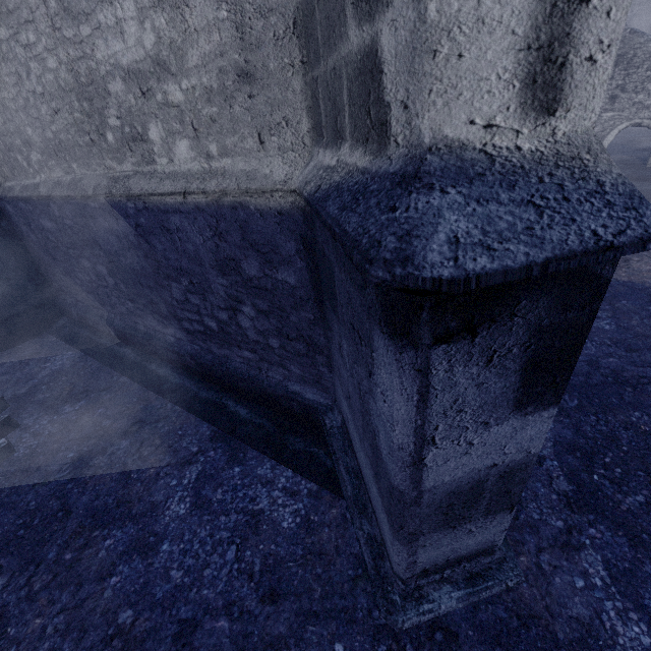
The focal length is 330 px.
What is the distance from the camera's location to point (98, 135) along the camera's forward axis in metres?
3.14

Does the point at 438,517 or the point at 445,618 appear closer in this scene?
the point at 438,517

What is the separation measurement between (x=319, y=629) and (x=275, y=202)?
2.81 m

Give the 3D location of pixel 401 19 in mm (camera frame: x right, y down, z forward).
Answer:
(181, -729, 776)

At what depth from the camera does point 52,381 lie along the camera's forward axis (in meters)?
4.79

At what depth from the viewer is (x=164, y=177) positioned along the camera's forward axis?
284 centimetres

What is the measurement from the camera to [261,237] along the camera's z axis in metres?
2.38

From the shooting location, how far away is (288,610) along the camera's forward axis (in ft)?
7.34

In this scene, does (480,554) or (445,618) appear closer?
(480,554)

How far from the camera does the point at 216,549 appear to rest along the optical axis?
2.62 meters

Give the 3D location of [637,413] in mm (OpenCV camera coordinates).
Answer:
(3081, 870, 3217)

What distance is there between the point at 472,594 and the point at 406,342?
5.95 ft

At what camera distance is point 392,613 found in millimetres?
1788

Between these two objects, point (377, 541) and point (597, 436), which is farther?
point (597, 436)

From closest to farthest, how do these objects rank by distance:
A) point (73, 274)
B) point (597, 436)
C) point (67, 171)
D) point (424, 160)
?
point (424, 160)
point (597, 436)
point (67, 171)
point (73, 274)

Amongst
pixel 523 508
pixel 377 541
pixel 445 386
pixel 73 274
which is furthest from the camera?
pixel 73 274

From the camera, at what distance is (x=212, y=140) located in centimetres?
239

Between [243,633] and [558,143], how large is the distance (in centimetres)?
306

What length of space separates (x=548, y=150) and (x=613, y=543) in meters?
2.94

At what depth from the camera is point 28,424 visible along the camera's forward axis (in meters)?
4.09

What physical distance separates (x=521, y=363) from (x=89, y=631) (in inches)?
129

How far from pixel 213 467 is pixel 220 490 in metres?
0.29

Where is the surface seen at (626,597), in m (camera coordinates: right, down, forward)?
(1.93, 1.75, 2.09)
